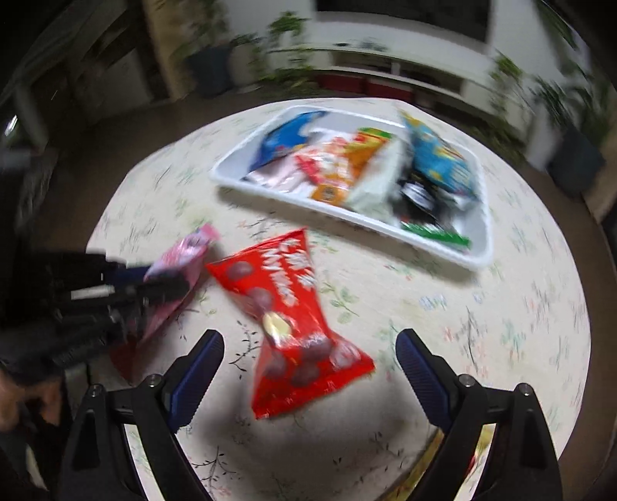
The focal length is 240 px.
From the viewpoint of this shot, is the red chocolate bag located at (292, 320) under 6 cm away? Reply YES or NO. -> NO
From the viewpoint of this shot, is pixel (295, 180) under 10 cm away? Reply YES or NO. -> NO
From the viewpoint of this shot, is pixel (423, 188) under 15 cm away? Reply YES or NO. -> NO
From the viewpoint of this shot, is pixel (440, 411) under 3 cm away? Reply YES or NO. -> NO
From the viewpoint of this shot, is pixel (295, 212) under 51 cm away? Reply YES or NO. -> YES
From the viewpoint of this shot, is pixel (246, 221) under 9 cm away? Reply YES or NO. -> NO
